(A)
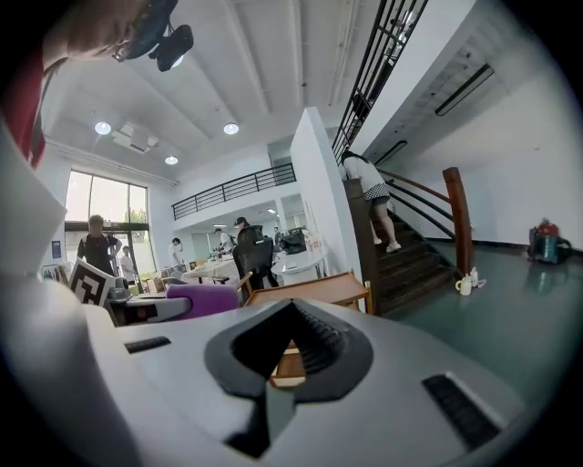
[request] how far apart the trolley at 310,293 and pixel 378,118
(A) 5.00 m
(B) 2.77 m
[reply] (B) 2.77 m
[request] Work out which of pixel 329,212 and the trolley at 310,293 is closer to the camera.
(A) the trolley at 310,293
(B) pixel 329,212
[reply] (A) the trolley at 310,293
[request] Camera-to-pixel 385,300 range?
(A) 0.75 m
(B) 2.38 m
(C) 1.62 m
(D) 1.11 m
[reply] (D) 1.11 m
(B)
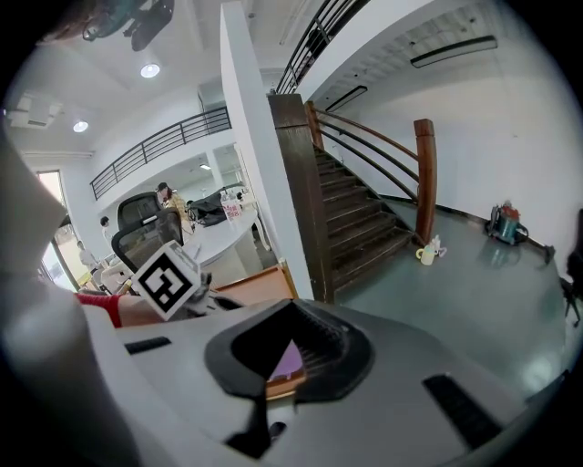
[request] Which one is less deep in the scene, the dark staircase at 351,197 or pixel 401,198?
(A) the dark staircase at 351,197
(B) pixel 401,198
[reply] (A) the dark staircase at 351,197
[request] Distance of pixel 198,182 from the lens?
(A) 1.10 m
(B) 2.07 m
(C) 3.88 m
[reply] (C) 3.88 m
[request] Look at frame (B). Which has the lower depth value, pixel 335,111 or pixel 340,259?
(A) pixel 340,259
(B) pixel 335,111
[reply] (A) pixel 340,259
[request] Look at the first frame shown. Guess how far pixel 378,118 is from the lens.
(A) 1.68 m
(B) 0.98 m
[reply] (A) 1.68 m
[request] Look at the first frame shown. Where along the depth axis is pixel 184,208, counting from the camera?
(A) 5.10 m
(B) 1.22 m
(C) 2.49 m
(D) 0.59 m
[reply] (A) 5.10 m
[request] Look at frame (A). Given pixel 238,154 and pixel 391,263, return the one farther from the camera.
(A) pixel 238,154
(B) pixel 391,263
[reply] (A) pixel 238,154
